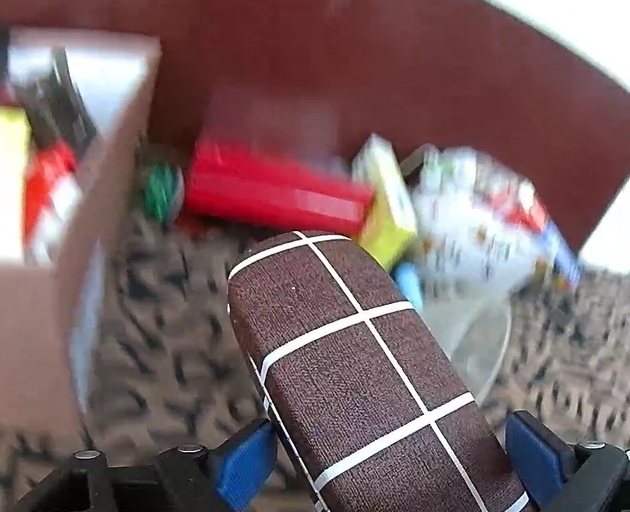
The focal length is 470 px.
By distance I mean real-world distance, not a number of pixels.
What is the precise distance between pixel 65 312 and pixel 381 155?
11.97 inches

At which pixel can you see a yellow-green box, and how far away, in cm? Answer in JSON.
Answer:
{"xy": [388, 212], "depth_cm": 34.5}

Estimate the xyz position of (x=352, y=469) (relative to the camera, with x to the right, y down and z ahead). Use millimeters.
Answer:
(9, 58, 118)

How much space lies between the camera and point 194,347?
27.9cm

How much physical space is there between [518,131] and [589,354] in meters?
0.238

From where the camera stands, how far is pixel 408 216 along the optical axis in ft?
1.133

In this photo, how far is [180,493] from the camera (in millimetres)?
76

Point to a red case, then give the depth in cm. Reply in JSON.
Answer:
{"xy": [276, 193], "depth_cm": 34.6}

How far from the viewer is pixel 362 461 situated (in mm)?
119

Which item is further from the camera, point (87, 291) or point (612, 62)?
point (612, 62)

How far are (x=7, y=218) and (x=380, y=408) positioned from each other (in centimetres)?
18.7

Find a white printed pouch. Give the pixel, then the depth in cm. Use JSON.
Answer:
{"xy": [470, 236], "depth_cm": 36.0}

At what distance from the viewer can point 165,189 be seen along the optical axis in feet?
1.149

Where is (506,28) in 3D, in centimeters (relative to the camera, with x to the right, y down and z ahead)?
(16.7, -21.7, 37.4)

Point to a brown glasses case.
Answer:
(363,376)

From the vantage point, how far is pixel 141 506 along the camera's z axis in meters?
0.083

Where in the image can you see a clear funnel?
(474, 338)

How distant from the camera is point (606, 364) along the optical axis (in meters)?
0.389

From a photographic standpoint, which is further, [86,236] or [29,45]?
[29,45]

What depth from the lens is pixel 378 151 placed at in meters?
0.408

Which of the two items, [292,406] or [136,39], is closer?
[292,406]

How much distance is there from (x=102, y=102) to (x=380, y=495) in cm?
34.7
